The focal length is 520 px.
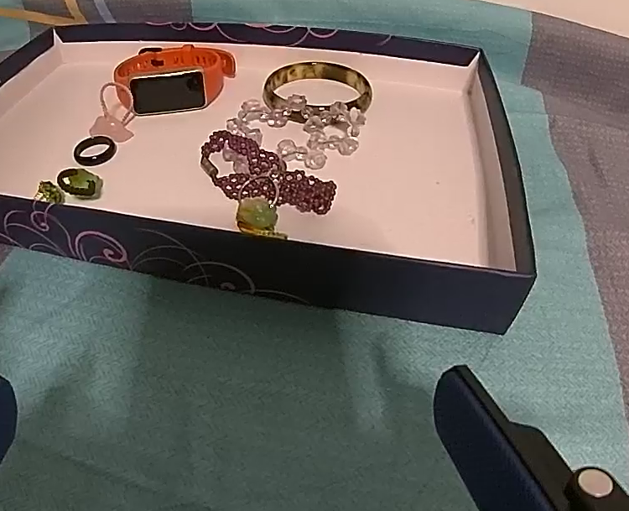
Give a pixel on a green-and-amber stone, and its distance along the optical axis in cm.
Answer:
(259, 216), 20.3 cm

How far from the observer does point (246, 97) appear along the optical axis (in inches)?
11.15

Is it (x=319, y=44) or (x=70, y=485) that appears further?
(x=319, y=44)

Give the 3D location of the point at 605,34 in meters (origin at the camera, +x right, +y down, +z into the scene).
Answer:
(0.225, -0.157, 0.315)

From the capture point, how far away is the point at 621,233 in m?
0.219

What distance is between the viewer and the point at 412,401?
15.8 centimetres

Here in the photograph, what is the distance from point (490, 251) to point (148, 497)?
0.518ft

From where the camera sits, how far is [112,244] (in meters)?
0.179

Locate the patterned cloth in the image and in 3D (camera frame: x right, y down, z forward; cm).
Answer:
(236, 460), at (-2.1, 6.0, 14.1)

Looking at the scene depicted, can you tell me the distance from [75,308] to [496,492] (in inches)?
6.16

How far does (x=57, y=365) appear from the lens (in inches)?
6.22

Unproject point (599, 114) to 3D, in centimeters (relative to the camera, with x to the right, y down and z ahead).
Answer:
(20.4, -9.4, 31.2)

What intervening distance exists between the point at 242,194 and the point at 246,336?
7.4 centimetres

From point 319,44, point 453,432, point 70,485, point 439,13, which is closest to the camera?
point 453,432

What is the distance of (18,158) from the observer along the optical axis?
0.237 metres

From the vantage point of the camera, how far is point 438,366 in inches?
6.62

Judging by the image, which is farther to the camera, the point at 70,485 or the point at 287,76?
the point at 287,76

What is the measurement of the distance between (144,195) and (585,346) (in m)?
0.197

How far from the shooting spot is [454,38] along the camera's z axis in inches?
13.08
